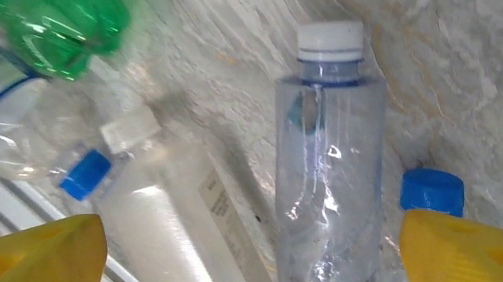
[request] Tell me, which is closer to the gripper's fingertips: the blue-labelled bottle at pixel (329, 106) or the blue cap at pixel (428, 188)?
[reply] blue-labelled bottle
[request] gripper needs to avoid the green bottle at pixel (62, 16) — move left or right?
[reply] right
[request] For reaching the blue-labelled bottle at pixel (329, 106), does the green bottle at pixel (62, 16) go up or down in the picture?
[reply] down
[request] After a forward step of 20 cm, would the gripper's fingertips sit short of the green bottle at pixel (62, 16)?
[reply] no
